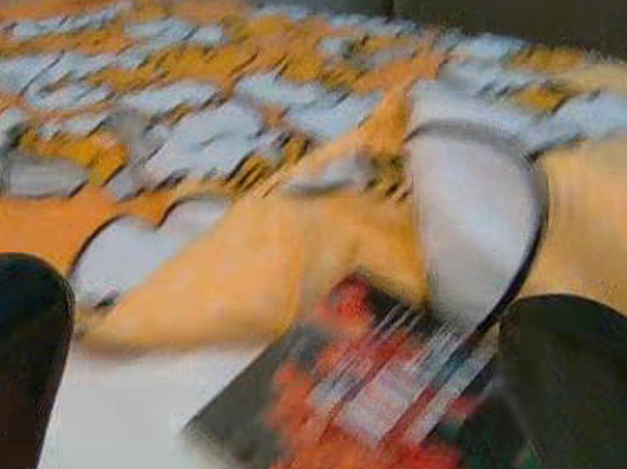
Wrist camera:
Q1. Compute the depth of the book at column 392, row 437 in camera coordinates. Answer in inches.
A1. approx. 12.6 in

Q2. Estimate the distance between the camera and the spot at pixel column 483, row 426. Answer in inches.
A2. approx. 12.8 in

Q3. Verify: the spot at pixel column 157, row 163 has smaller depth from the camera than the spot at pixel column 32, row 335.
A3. no

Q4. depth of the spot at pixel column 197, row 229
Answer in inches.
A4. approx. 18.6 in

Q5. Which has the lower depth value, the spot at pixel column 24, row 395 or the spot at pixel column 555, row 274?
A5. the spot at pixel column 24, row 395

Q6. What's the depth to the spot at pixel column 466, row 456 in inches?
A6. approx. 12.3 in

